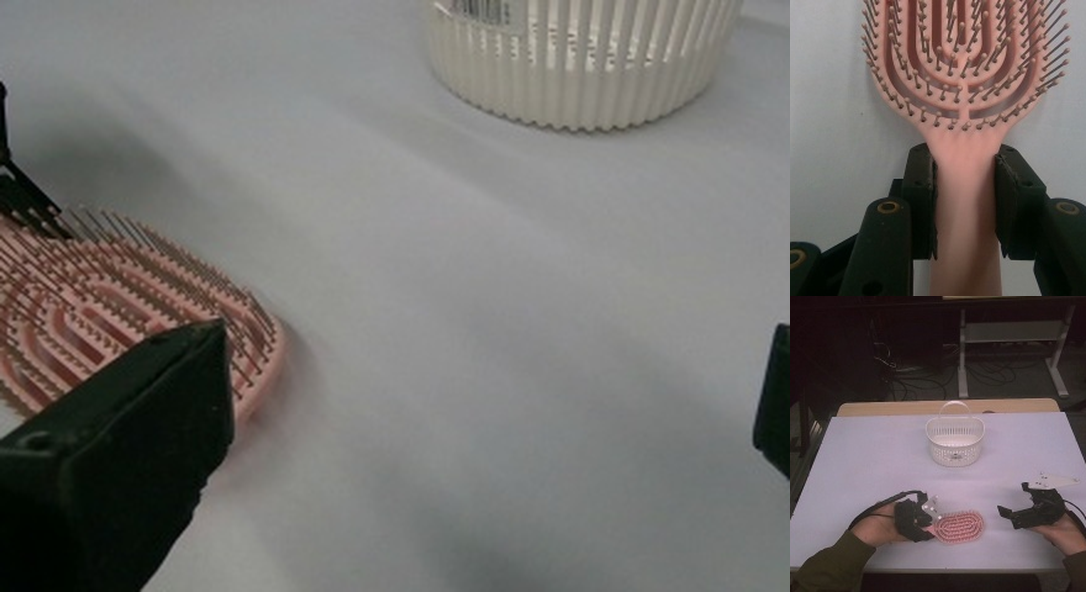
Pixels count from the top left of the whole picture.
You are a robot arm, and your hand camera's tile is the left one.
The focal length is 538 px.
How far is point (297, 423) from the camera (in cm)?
16.7
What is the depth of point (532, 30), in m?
0.206
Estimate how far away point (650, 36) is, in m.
0.203
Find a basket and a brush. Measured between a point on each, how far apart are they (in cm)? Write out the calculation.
Basket: pixel (583, 58), depth ≈ 20.8 cm
Brush: pixel (102, 316), depth ≈ 18.6 cm
Gap across the image ≈ 20.1 cm
Depth gap = 20.8 - 18.6 = 2.2 cm
Straight-line distance = sqrt(gap across the image^2 + depth gap^2) = sqrt(20.1^2 + 2.2^2) = 20.2 cm
